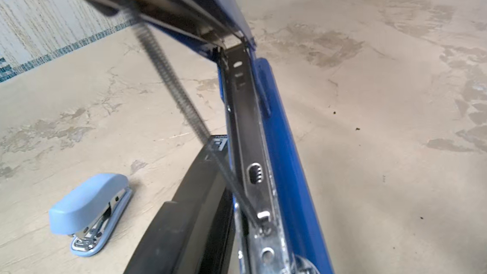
Q: What's the minimum gripper opening that fits around the blue stapler at pixel (86, 214)? Tell me briefly.
A: Something like 4.0 centimeters.
Q: Compute the depth of the blue stapler at pixel (86, 214) in camera coordinates. Tell me briefly.
A: Roughly 20.9 centimeters from the viewpoint.
